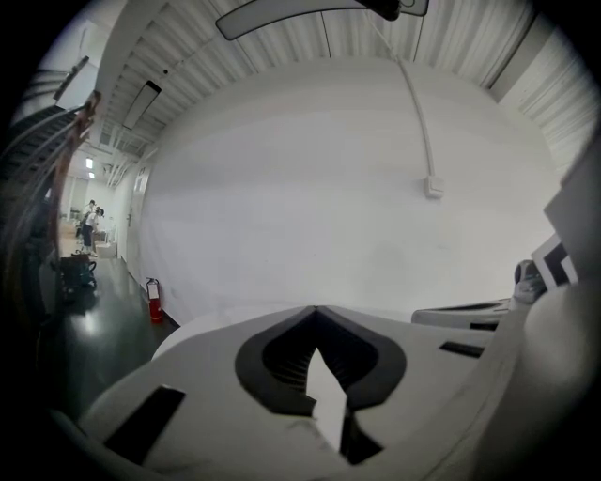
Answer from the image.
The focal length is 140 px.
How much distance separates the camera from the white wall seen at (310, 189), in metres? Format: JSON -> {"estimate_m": 0.66}
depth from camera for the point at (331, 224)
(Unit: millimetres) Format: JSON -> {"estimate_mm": 629}
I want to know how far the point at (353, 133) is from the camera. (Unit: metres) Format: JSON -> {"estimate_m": 0.62}
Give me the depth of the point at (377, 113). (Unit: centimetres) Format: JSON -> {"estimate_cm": 59}
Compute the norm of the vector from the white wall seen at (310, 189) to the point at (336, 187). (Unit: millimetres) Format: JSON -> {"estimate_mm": 126}
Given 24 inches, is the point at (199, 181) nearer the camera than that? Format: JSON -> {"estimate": false}
